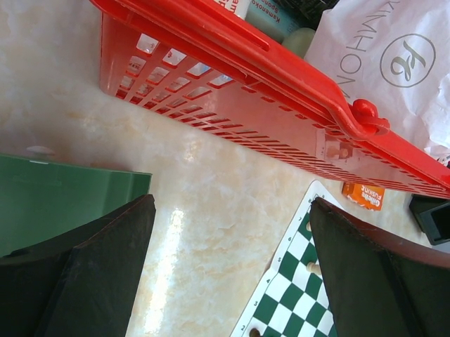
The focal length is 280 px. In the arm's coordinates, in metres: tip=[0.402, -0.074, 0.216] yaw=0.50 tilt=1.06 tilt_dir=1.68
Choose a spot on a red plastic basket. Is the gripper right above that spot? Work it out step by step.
Red plastic basket: at (320, 133)
Spot straight below the gripper: (136, 195)
Gap right in the image ≈ 0.092 m
Gap up in the image ≈ 0.051 m
Image right, in the arm's axes = (cos(yaw), sin(yaw)) = (cos(0.50), sin(0.50)) = (0.878, 0.479)
Image up, in the arm's axes = (-sin(yaw), cos(yaw)) = (-0.479, 0.878)
Move = gap right · image right + gap up · image up = 0.092 · (0.878, 0.479) + 0.051 · (-0.479, 0.878) = (0.056, 0.089) m
New position = tip + move = (0.402, -0.074) + (0.056, 0.089) = (0.458, 0.015) m
Distance to move = √(0.056² + 0.089²) = 0.105 m
Lined up (within 0.02 m)? 0.105 ≥ 0.02, so no
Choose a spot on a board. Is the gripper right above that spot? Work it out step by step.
Board: at (288, 305)
Spot straight below the gripper: (136, 195)
Gap right in the image ≈ 0.243 m
Gap up in the image ≈ -0.182 m
Image right, in the arm's axes = (cos(yaw), sin(yaw)) = (cos(0.50), sin(0.50)) = (0.878, 0.479)
Image up, in the arm's axes = (-sin(yaw), cos(yaw)) = (-0.479, 0.878)
Move = gap right · image right + gap up · image up = 0.243 · (0.878, 0.479) + (-0.182) · (-0.479, 0.878) = (0.301, -0.043) m
New position = tip + move = (0.402, -0.074) + (0.301, -0.043) = (0.703, -0.117) m
Distance to move = √(0.301² + (-0.043)²) = 0.304 m
Lined up (within 0.02 m)? 0.304 ≥ 0.02, so no
